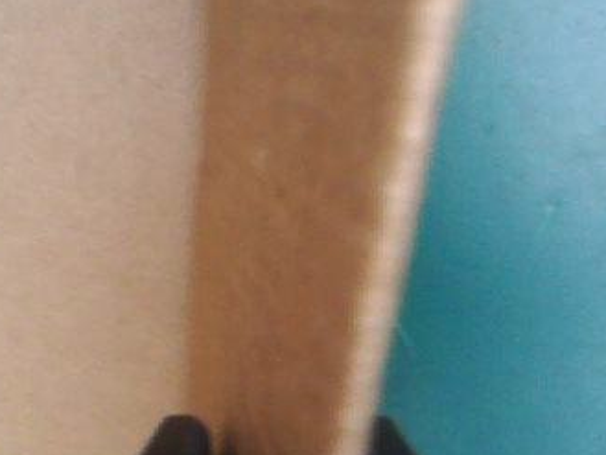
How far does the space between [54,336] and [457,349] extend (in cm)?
7.9

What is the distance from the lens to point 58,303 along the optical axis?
0.579 ft

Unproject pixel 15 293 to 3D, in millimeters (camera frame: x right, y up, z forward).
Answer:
(-57, -13, 177)

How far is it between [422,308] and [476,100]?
1.59 inches

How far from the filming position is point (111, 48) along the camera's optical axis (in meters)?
0.164

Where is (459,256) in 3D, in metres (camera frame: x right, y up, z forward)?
(0.029, -0.006, 0.173)

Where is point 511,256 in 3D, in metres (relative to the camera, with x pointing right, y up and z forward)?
(0.039, -0.006, 0.172)

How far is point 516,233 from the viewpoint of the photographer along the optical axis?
0.171 m

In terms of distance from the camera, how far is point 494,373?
0.176m

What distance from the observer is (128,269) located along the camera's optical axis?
0.568 feet

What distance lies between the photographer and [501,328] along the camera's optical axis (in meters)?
0.174

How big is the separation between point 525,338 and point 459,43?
0.185 ft

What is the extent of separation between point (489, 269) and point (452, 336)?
15 millimetres

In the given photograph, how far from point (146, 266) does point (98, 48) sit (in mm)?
41

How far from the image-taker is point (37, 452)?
0.184 metres

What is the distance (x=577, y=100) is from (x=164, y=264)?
0.266 feet

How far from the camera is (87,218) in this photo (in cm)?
17.1

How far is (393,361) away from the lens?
7.02 inches
